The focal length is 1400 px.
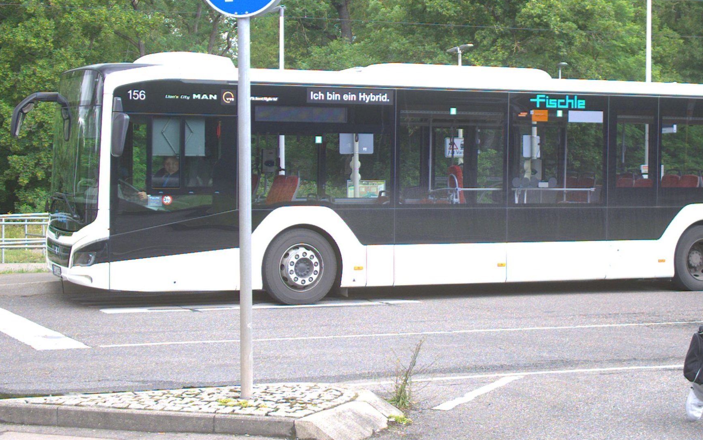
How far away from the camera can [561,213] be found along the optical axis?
60.3ft

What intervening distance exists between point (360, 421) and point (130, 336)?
18.9ft

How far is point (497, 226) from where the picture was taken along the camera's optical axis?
59.2ft

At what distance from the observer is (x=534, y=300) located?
59.4ft

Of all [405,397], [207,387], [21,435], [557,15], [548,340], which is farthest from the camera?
[557,15]

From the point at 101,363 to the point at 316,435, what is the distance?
13.9 feet

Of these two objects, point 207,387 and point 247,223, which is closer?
point 207,387

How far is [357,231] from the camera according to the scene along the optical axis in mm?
17307

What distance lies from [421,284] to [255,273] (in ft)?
7.26

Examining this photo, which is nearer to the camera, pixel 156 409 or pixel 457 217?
pixel 156 409

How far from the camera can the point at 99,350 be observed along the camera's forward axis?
12.5 meters

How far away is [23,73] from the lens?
5815 centimetres

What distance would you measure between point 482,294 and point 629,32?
29391mm

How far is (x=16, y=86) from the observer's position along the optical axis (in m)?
58.3

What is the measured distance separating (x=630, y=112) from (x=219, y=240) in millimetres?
5919

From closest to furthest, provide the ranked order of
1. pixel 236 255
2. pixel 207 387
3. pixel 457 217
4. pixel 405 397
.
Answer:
pixel 405 397 → pixel 207 387 → pixel 236 255 → pixel 457 217

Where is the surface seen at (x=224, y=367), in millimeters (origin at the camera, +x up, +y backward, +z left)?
(-1199, -11459, 1038)

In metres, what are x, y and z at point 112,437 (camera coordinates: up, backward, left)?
(-1.27, -8.24, 1.41)

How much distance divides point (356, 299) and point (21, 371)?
7369 mm

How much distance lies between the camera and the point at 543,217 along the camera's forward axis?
18.2 metres

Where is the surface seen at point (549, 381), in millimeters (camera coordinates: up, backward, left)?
(-1218, -10643, -1510)

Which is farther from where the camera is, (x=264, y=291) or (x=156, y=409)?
(x=264, y=291)

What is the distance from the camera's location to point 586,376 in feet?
35.7
